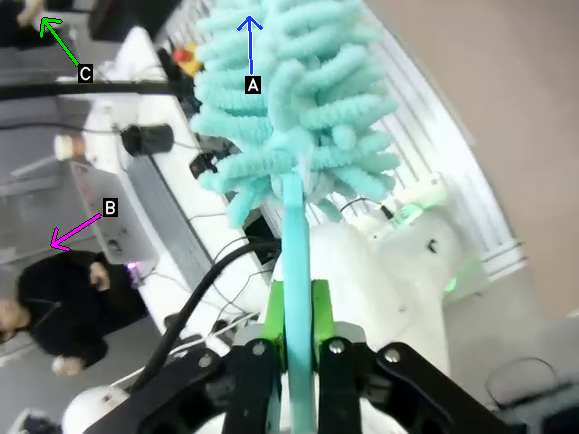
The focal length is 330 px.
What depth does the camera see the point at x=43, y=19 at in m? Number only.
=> 1.505
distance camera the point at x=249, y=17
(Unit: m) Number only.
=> 0.097
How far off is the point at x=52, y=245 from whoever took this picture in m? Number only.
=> 2.187
